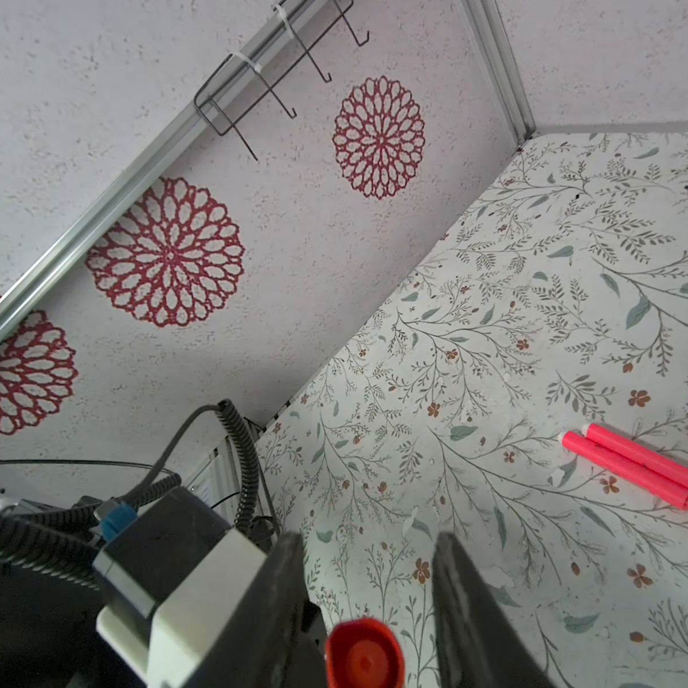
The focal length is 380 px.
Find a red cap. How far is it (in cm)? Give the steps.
Position in the image: (366, 663)
Edge pixels: (325, 653), (402, 653)
Span in the image = 402 - 325 = 77 px
Real span ≈ 1.7 cm
Distance = focal length · real span / span in the image = 380 · 1.7 / 77 = 8.4 cm
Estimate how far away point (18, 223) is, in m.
0.47
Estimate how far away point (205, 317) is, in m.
0.62
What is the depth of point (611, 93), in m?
0.56
